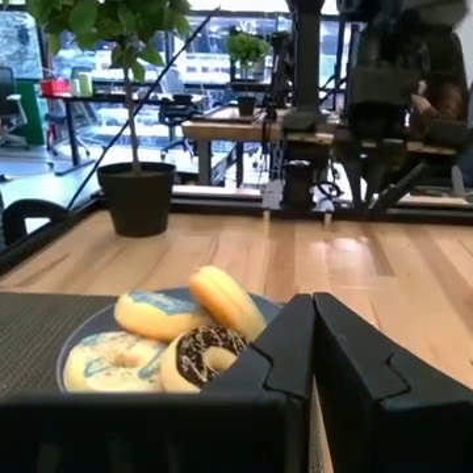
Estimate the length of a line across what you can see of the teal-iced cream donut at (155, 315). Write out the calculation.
Actual span ≈ 3.7 cm
Edges: (156, 338), (168, 296)
Span in the image = √((168 − 156)² + (338 − 296)²) = 44 px
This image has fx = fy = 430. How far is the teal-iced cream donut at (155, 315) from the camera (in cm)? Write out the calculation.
Distance = focal length × actual span ÷ span in the image = 430 × 3.7 ÷ 44 = 36.2 cm
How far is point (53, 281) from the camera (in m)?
0.506
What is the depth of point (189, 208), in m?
0.773
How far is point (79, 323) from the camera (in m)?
0.423
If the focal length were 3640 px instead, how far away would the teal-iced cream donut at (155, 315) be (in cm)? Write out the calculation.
Distance = focal length × actual span ÷ span in the image = 3640 × 3.7 ÷ 44 = 306.1 cm
